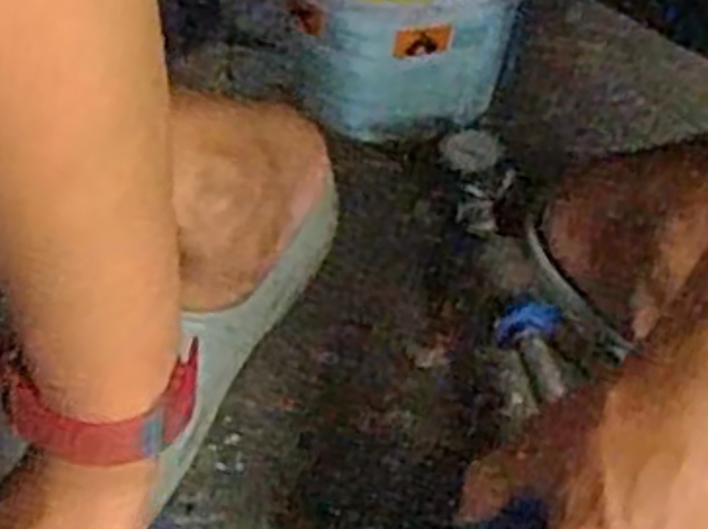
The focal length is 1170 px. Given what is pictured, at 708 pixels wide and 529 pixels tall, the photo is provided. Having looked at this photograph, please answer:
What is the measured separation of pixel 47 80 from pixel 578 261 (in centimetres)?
37.4

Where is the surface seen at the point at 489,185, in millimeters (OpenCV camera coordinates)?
(78, -45, 693)

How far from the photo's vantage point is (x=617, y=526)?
1.400 ft

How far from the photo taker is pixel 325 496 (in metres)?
0.665

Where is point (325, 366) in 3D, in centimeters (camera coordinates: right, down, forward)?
(-1.7, 6.1, 69.3)

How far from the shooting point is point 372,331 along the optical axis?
0.700 metres

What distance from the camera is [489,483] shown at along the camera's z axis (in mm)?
506

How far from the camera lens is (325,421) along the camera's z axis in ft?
2.234

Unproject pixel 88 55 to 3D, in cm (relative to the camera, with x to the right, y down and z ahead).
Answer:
(-7.7, -6.0, 34.0)

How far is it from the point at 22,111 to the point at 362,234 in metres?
0.391

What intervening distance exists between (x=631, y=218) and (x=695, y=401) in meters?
0.202

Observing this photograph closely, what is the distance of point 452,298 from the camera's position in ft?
2.306

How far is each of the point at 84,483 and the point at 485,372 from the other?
303 millimetres

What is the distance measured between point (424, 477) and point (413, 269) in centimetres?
12.6

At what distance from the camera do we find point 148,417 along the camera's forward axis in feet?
1.438

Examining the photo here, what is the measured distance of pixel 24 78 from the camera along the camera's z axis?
1.083 ft

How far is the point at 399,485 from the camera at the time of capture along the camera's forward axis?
2.196 ft
